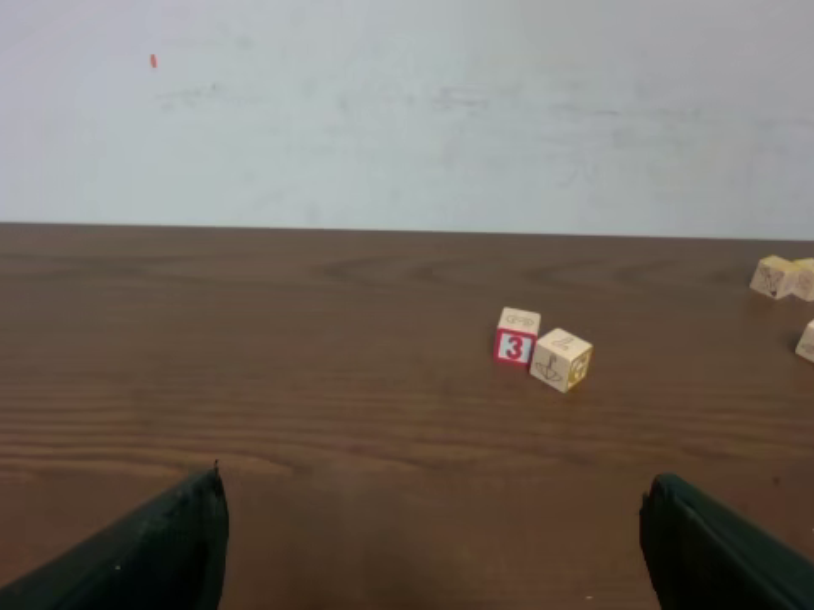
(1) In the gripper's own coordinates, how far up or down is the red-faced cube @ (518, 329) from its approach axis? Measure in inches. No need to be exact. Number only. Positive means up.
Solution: -5
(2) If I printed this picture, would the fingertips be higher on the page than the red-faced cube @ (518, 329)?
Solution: no
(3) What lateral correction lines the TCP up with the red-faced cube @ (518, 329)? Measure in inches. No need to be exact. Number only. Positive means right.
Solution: 2
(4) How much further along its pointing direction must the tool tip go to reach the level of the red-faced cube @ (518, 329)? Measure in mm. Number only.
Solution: 283
